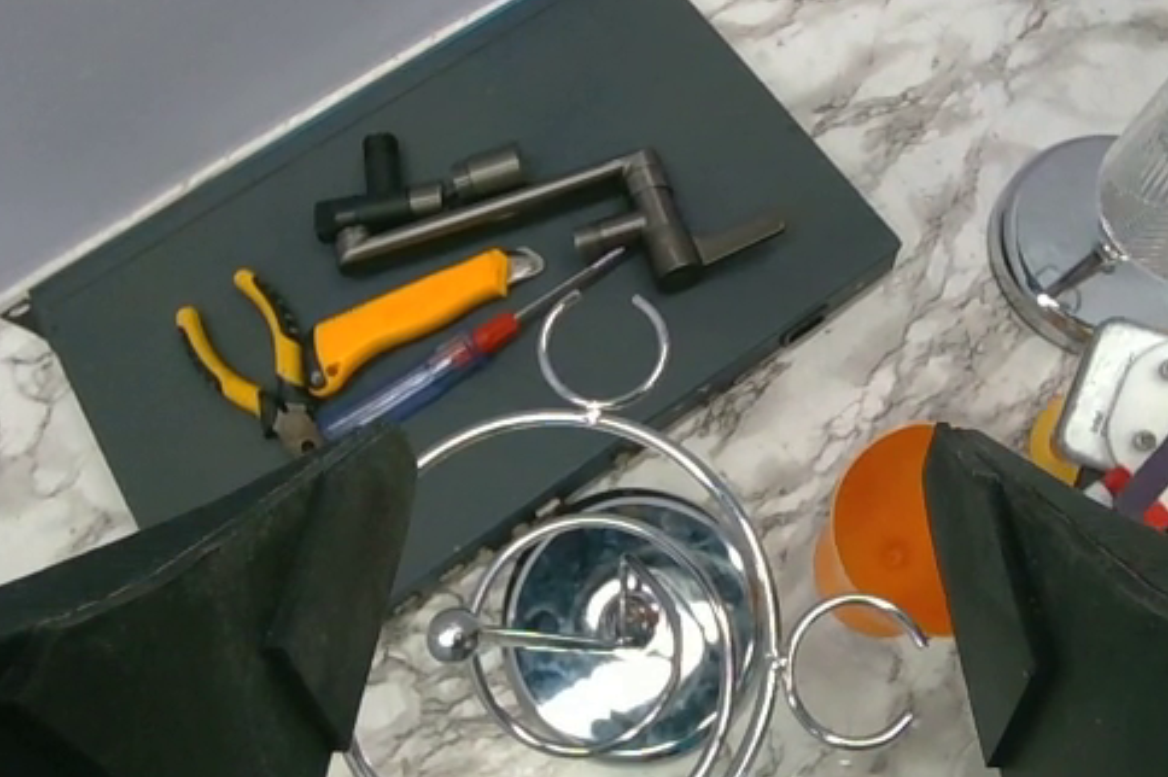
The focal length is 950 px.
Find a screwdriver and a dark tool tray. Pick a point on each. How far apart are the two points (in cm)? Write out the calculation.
Screwdriver: pixel (462, 355), depth ≈ 52.1 cm
Dark tool tray: pixel (599, 66), depth ≈ 60.1 cm
Offset across the image ≈ 19.3 cm
Depth offset = 60.1 - 52.1 = 8.0 cm
Distance = √(offset across the image² + depth offset²) = √(19.3² + 8.0²) = 20.9 cm
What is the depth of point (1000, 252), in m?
0.582
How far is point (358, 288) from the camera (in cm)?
55.1
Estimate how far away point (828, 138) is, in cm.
62.5
